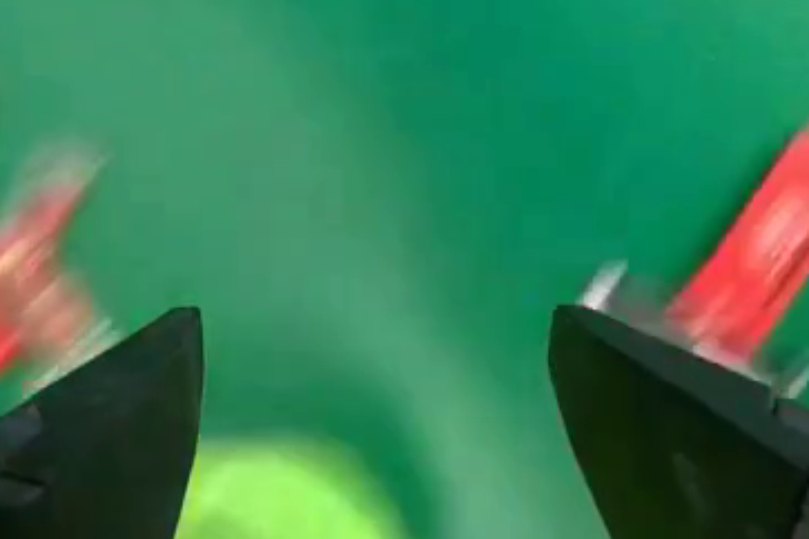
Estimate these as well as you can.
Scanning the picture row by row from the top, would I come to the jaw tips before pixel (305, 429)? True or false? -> true
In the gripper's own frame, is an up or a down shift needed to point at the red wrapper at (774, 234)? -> down
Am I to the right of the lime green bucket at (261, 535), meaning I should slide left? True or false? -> true
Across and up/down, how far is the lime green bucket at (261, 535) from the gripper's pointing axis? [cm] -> left 3.7 cm, down 19.0 cm
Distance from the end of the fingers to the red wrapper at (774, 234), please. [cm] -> 24.0 cm
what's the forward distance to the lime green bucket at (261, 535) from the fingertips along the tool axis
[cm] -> 15.3 cm
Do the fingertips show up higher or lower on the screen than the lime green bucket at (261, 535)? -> higher
